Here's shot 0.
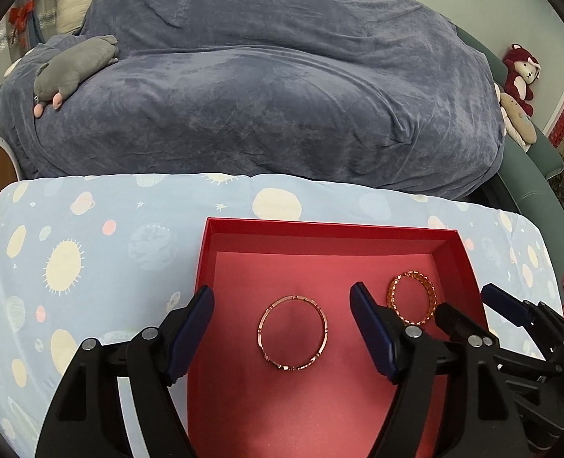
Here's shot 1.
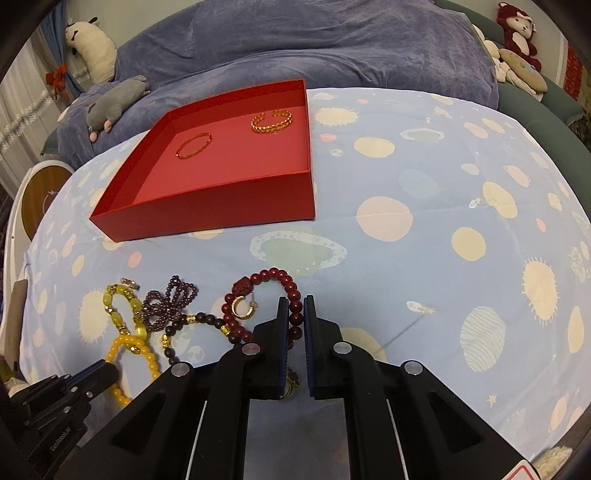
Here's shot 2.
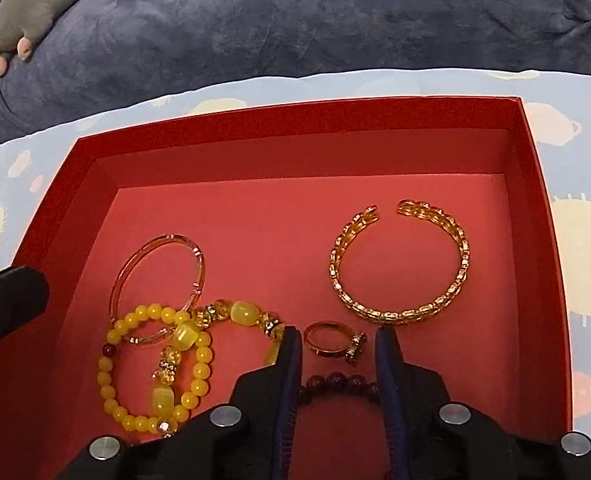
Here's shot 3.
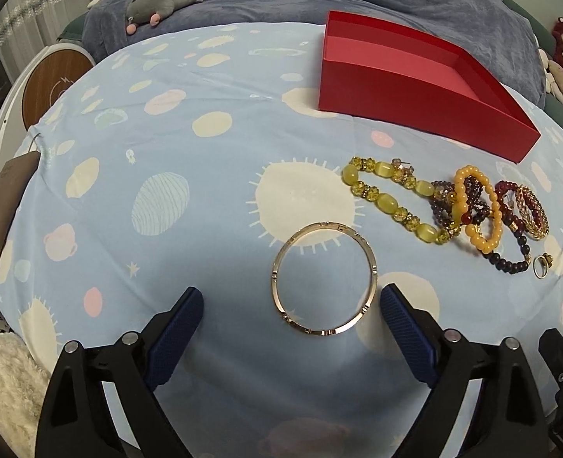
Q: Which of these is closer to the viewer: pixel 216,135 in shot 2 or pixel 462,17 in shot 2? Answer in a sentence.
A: Pixel 216,135 in shot 2 sits closer.
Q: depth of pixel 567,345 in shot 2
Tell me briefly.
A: Depth: 0.09 m.
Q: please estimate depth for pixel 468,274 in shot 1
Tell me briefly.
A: Approximately 0.14 m.
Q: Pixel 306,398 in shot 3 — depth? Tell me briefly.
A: 0.09 m, roughly.
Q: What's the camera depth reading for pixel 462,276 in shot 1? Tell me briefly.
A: Looks like 0.14 m.
